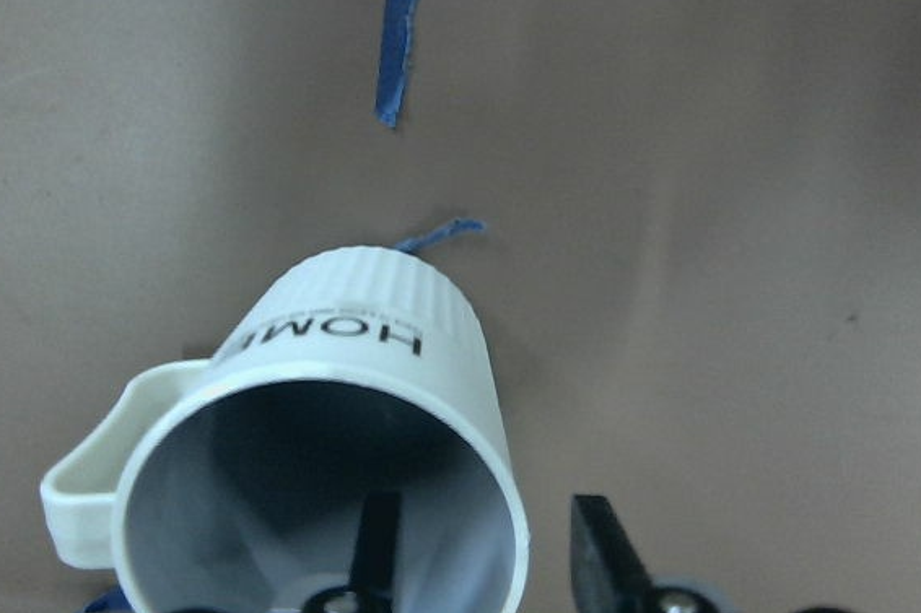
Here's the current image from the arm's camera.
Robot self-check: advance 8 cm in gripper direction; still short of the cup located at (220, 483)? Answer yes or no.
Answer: No
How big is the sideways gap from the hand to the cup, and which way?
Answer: That's 6.6 cm left.
